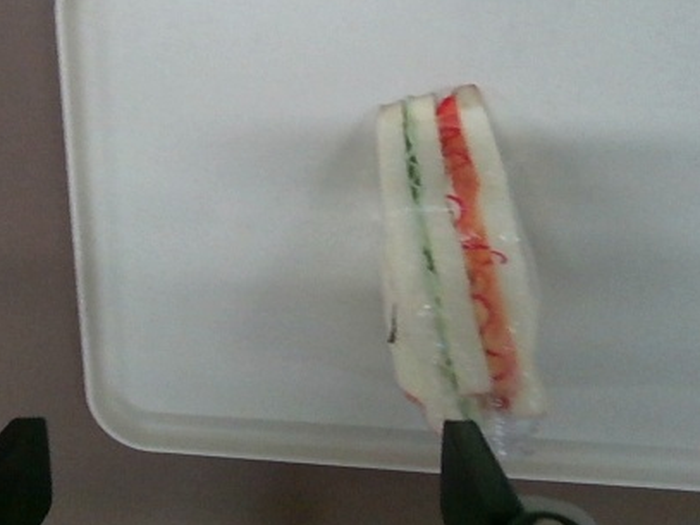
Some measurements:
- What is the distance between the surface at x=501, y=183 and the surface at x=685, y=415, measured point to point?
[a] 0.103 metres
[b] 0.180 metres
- [b] 0.180 metres
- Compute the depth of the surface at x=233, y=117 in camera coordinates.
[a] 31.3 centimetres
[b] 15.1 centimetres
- [a] 31.3 centimetres
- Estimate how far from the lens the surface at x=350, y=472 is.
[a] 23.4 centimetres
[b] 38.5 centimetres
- [b] 38.5 centimetres
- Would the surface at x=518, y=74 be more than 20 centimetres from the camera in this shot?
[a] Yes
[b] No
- [a] Yes
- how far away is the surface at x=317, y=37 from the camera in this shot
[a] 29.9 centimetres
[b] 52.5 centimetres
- [a] 29.9 centimetres
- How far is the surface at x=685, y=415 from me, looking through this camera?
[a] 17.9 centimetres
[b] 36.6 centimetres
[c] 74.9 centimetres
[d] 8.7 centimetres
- [b] 36.6 centimetres
